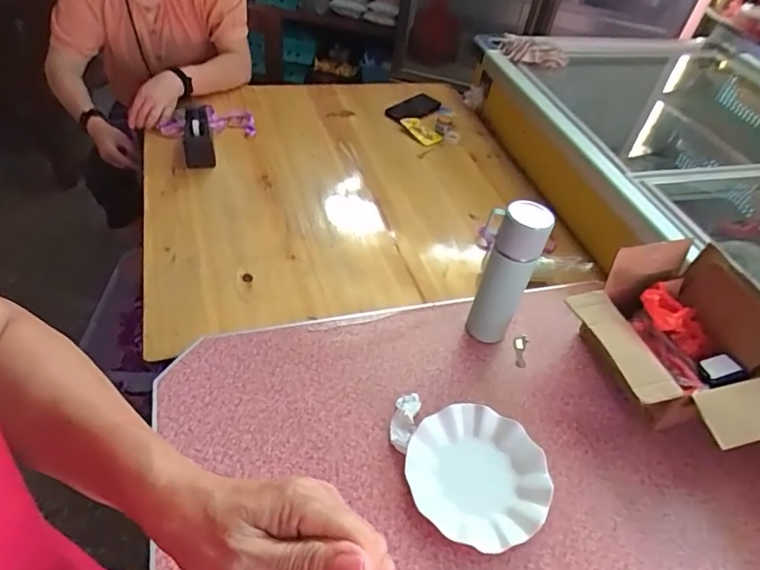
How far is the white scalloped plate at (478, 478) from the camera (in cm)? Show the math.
Edge pixels: (479, 404), (479, 551)
Actual size ≈ 19.3 cm
Size in pixels = 551 − 404 = 147 px
Focal length ≈ 520 px
Depth = focal length × actual size ÷ size in pixels = 520 × 19.3 ÷ 147 = 68.3 cm
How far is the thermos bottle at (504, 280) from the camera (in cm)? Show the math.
Edge pixels: (537, 203), (475, 339)
Actual size ≈ 22.4 cm
Size in pixels = √((537 − 475)² + (339 − 203)²) = 149 px
Depth = focal length × actual size ÷ size in pixels = 520 × 22.4 ÷ 149 = 78.2 cm
